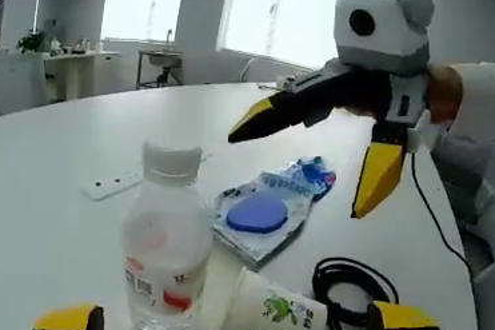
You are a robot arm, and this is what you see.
Which object would measure longer with a ruler, the white cap at pixel (x=170, y=167) or the paper cup?
The paper cup

With the white cap at pixel (x=170, y=167) as the goal, is the required motion of the paper cup to the left or to the right in the image?
Left

With respect to the white cap at pixel (x=170, y=167), where is the blue disc in depth from the camera: closer or farther?
Farther

quick one: in the image, would the blue disc go down or up to get to the paper cup?
Down

In the photo, is the blue disc right or left of the white cap at pixel (x=170, y=167)?
Right

Answer up or down. In the frame, which way is the paper cup from the white cap at pixel (x=170, y=167)?
Down

Which is it for the blue disc to reach the paper cup: farther from the camera, or closer to it?
Closer

